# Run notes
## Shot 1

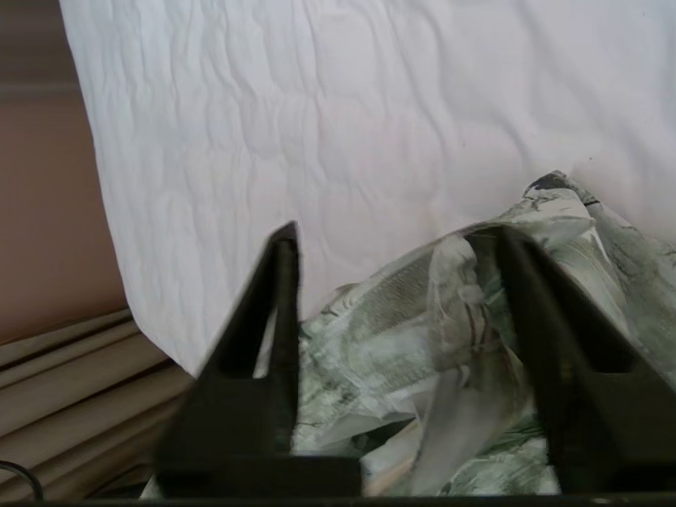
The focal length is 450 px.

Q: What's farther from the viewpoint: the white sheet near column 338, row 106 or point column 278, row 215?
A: point column 278, row 215
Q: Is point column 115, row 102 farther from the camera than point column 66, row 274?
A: nope
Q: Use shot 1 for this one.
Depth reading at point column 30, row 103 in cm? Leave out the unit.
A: 133.4
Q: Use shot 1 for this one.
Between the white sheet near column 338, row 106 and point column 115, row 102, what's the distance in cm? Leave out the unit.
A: 44.1
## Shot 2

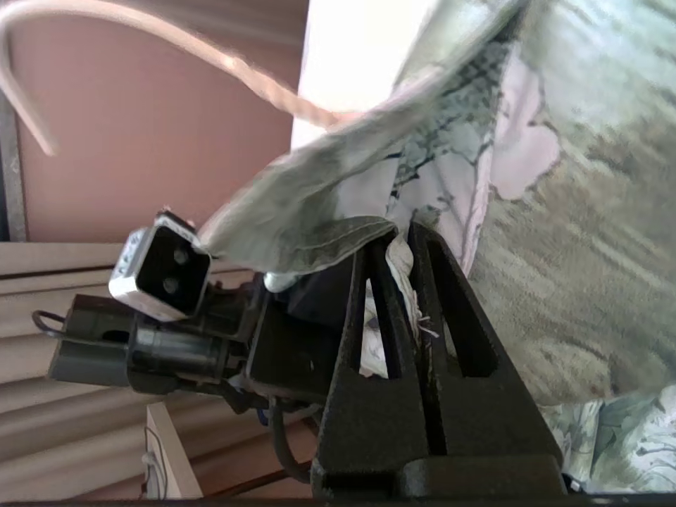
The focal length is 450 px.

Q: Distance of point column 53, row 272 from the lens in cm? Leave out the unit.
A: 144.8
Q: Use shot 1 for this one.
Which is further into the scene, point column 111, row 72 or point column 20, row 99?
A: point column 20, row 99
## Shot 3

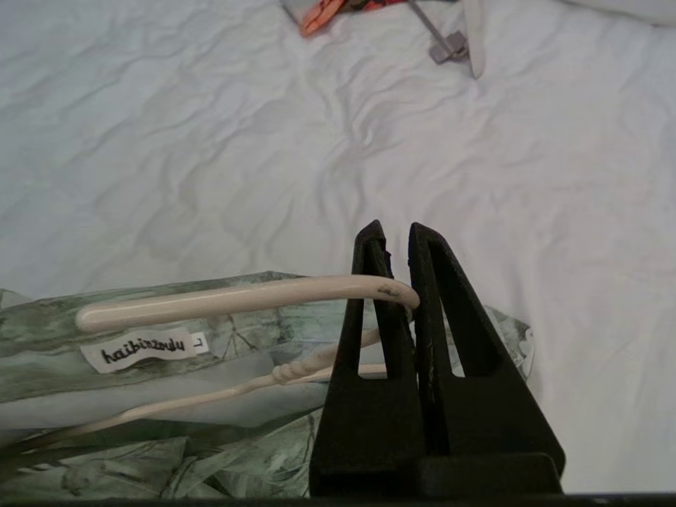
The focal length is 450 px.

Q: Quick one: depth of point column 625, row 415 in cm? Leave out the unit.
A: 36.3
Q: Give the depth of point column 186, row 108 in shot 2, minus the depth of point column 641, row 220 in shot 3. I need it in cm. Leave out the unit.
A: 105.7
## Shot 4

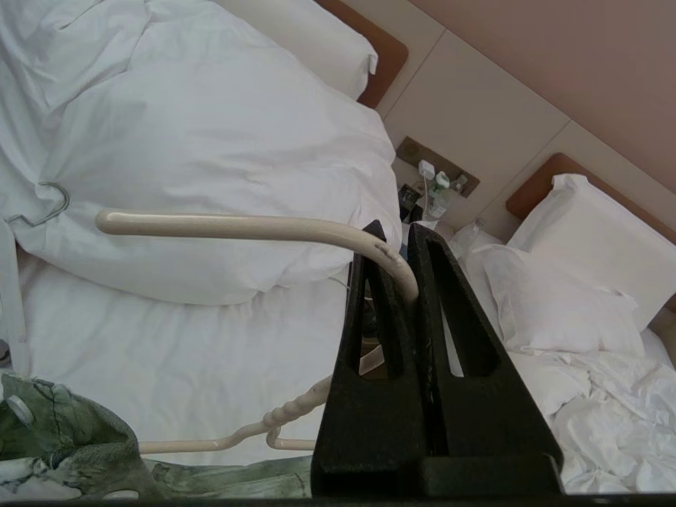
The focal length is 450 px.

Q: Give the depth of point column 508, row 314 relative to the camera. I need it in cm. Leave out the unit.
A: 134.7
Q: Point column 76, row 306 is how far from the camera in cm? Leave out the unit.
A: 80.4
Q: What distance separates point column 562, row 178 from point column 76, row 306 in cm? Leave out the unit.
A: 150.0
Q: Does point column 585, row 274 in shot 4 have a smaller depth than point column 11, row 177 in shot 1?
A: nope
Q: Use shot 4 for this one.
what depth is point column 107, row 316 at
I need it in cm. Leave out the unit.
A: 82.0
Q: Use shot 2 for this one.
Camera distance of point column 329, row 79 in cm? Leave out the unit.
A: 80.4
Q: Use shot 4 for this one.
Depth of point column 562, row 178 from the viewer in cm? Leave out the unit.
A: 156.6
